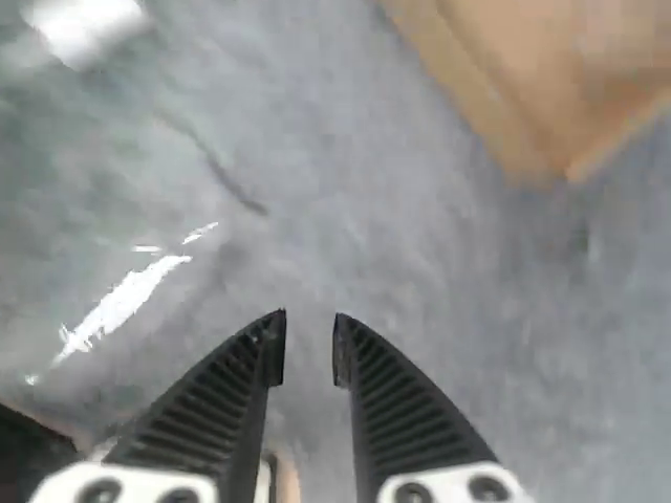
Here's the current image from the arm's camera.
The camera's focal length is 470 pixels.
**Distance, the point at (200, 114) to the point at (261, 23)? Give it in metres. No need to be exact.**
It's about 0.06 metres.

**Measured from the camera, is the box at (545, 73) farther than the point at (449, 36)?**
Yep

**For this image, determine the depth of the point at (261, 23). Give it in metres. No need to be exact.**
I'd estimate 0.25 metres.

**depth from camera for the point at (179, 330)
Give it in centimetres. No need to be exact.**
I'd say 25 centimetres.

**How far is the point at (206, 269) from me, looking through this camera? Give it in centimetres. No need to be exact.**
Looks like 25 centimetres.

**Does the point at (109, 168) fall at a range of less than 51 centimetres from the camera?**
Yep

